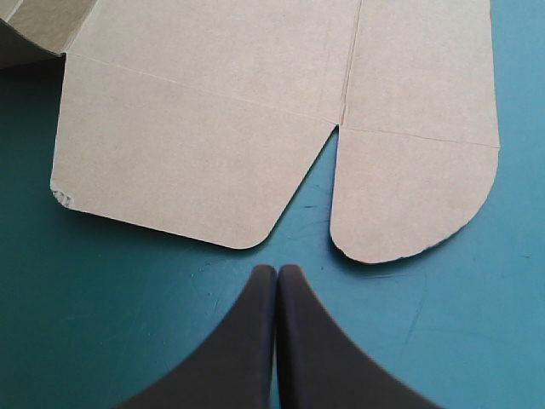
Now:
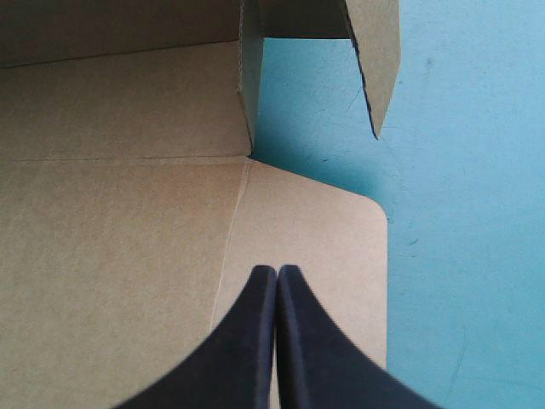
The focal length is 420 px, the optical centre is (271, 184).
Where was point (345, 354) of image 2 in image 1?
on the gripper
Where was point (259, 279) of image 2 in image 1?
on the gripper
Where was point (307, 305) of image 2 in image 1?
on the gripper
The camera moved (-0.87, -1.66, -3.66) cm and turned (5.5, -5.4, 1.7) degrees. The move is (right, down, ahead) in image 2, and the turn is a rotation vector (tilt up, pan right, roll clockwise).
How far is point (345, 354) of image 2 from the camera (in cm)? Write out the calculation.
In image 1: it moves with the camera, so can't triangulate
Depth by eye ≈ 7.5 cm
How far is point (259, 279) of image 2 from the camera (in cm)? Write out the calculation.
In image 1: it moves with the camera, so can't triangulate
Depth by eye ≈ 10.7 cm
